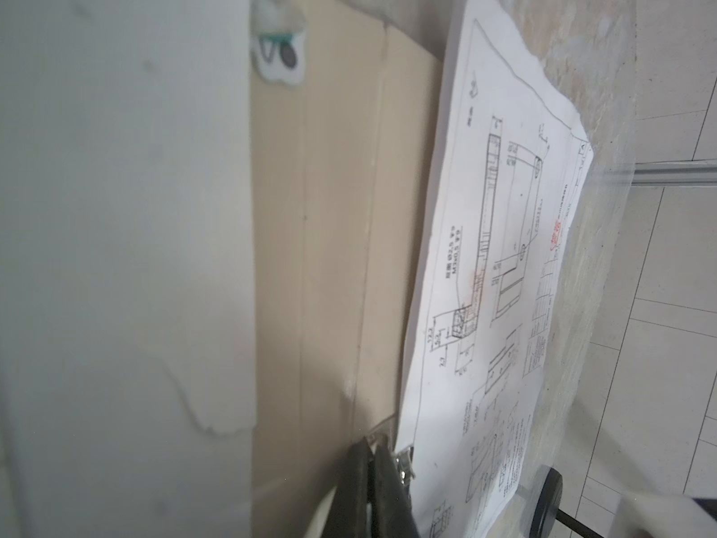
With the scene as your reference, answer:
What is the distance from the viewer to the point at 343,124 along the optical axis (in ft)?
0.229

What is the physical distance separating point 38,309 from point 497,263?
0.477 feet

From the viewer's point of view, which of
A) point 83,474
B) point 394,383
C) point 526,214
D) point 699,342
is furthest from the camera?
point 699,342

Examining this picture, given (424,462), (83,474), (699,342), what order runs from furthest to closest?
(699,342)
(424,462)
(83,474)

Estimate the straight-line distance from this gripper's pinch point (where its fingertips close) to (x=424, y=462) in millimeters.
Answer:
54

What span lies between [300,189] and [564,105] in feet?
0.601

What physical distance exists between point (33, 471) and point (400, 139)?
93mm

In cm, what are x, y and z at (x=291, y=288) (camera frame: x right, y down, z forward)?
(-1.5, 0.4, 6.7)

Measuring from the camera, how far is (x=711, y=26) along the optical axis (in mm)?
333

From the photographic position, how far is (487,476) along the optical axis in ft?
0.657

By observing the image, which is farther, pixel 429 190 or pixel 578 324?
pixel 578 324

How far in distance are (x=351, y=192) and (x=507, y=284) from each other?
0.375ft

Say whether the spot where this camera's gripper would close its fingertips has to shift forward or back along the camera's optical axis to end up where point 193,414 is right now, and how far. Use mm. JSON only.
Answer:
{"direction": "back", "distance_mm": 35}

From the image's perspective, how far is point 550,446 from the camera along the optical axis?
42.9 cm

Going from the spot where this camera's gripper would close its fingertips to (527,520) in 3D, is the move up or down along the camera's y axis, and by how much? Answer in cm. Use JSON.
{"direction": "down", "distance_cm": 28.0}

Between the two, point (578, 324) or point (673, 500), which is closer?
point (673, 500)

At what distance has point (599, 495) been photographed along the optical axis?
544 millimetres

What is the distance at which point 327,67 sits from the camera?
0.212 feet

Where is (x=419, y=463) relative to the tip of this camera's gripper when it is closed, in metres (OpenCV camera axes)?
(0.025, 0.024, 0.034)

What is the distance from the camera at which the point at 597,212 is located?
0.328 metres

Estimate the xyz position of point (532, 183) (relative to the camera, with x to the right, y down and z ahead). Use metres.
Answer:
(0.088, -0.040, 0.152)

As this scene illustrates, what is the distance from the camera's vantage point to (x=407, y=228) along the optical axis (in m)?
0.092

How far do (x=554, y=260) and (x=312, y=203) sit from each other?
0.722ft

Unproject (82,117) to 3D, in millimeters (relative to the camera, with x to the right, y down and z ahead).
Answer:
(-37, -19, 42)

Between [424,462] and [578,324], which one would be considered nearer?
[424,462]

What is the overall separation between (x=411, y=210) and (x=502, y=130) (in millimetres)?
56

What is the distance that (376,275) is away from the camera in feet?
0.288
